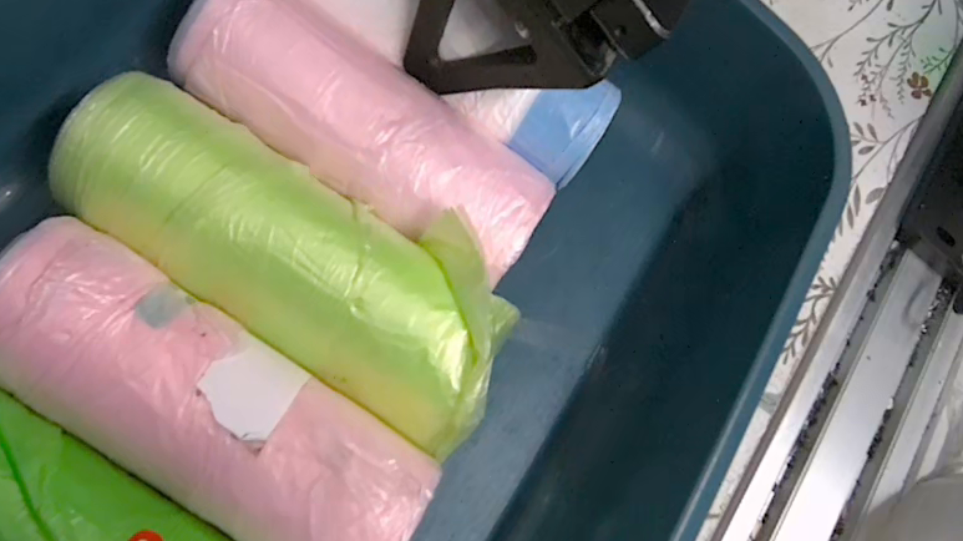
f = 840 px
- the pink roll seen at [264, 59] width (cm): 4.6
- camera-to-pink roll seen at [264, 59] distance (cm): 27.0
- longest extent of the pink roll seen at [264, 59] (cm): 12.8
- the bright green roll seen at [380, 308] depth estimate (cm): 24.3
